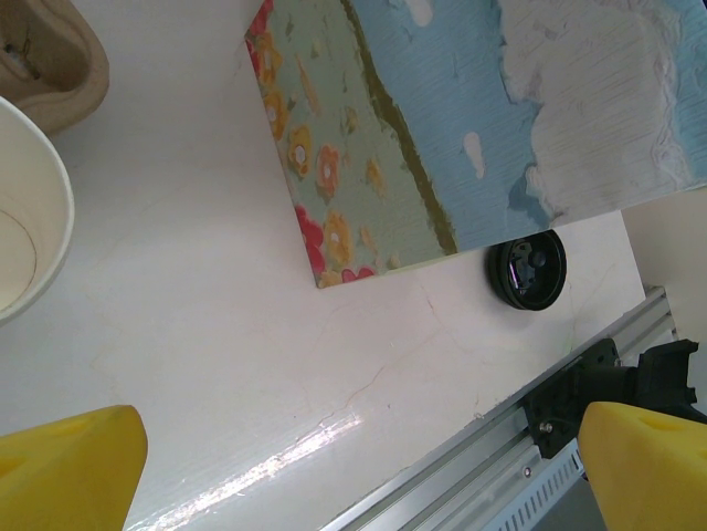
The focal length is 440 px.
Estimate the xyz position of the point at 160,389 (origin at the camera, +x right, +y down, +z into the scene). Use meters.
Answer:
(-0.119, 0.077, 0.267)

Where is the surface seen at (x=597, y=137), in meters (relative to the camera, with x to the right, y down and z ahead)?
(0.081, -0.042, 0.143)

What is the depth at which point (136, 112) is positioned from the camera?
0.285 m

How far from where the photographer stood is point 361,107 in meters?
0.229

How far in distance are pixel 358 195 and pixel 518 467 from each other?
1.137ft

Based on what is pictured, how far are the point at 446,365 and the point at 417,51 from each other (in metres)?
0.289

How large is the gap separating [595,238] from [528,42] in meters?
0.522

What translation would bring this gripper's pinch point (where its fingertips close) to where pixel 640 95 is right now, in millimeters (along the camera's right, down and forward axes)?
(86, -86, 37)

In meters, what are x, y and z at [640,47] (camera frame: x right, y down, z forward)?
(0.085, -0.065, 0.128)

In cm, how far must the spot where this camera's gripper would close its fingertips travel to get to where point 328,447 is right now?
25.2

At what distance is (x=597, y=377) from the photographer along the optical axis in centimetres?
47.0

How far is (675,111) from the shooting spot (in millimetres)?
125

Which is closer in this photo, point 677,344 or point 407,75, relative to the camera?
point 407,75

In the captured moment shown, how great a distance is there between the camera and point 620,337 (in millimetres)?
593

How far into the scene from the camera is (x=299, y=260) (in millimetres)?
335

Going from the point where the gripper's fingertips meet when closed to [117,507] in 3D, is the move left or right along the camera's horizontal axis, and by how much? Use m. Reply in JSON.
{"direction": "left", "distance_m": 0.048}

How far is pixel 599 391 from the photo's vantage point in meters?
0.462

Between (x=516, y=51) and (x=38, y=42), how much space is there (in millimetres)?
244

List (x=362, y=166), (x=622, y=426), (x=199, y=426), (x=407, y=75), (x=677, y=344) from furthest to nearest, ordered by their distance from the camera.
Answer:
(x=677, y=344), (x=199, y=426), (x=362, y=166), (x=407, y=75), (x=622, y=426)

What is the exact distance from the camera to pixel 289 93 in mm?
293

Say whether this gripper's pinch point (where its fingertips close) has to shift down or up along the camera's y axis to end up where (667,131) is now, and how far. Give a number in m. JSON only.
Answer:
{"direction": "up", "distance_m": 0.074}

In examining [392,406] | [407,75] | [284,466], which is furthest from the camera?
[392,406]

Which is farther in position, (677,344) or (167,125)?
(677,344)

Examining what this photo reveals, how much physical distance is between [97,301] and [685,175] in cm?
28.5

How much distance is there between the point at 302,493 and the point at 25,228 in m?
0.240

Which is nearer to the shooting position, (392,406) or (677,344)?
(392,406)

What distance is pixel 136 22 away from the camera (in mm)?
294
